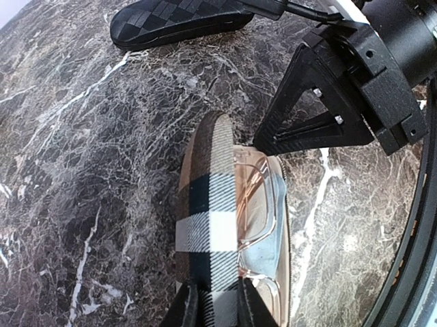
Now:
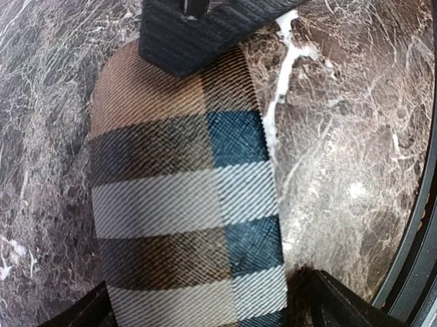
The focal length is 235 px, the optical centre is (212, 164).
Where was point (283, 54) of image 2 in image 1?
[322, 175]
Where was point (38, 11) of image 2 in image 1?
[126, 87]
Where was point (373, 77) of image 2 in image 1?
[374, 188]
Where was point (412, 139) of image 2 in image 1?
[393, 228]
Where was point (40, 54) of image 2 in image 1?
[137, 136]
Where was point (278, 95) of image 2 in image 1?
[317, 203]
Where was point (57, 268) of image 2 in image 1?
[155, 307]
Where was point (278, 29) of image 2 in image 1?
[321, 155]
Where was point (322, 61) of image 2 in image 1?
[344, 179]
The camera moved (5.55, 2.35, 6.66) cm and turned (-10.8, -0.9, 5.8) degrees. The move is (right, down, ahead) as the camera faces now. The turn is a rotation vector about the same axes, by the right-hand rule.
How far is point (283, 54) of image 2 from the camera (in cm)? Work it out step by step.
In image 1: (322, 175)
Lens distortion: too large to triangulate
Depth by eye ~ 10.9 cm
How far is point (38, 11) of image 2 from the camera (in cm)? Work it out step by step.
In image 1: (126, 87)
Lens distortion: too large to triangulate
Depth by eye ~ 12.8 cm
